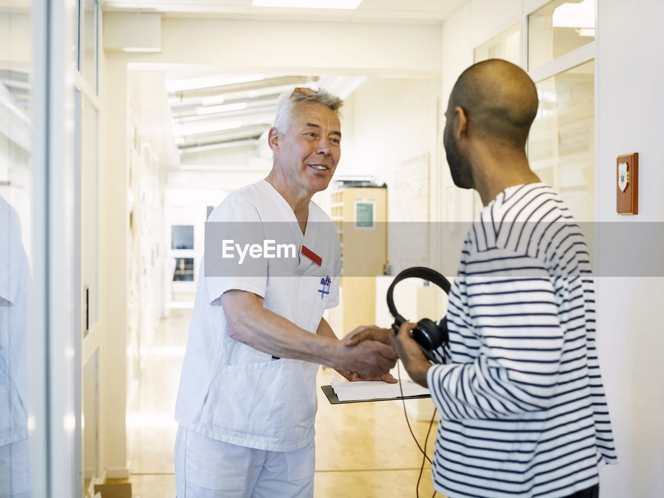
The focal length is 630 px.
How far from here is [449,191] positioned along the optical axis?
442cm

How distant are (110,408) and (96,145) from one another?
1.62 metres

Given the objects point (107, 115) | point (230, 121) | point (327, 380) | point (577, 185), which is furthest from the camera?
point (230, 121)

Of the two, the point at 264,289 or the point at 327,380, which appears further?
the point at 327,380

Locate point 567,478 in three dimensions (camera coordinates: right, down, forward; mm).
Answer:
(418, 407, 1125)

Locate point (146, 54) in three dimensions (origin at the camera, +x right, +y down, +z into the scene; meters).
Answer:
(-1.16, -1.22, 3.90)

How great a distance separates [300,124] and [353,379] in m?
0.78

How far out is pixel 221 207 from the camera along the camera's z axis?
5.72 feet

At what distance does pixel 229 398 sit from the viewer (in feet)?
5.69

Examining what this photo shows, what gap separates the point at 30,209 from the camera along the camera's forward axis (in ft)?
4.77

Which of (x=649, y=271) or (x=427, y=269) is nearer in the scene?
(x=427, y=269)

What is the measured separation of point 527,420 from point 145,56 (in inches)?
138

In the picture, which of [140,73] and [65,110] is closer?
[65,110]

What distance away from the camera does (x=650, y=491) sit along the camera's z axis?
223 centimetres

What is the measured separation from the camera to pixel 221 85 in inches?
288

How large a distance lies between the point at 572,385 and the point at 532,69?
2.53 meters

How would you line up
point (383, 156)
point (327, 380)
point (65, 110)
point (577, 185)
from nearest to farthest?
point (65, 110) → point (577, 185) → point (327, 380) → point (383, 156)

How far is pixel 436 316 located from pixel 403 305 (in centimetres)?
72

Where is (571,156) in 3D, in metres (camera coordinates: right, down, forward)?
(1.09, -0.42, 2.88)

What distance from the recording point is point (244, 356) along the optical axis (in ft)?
5.71

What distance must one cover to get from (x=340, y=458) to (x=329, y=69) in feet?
8.36

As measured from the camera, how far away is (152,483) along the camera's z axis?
12.1 feet

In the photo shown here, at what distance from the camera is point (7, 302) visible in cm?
146
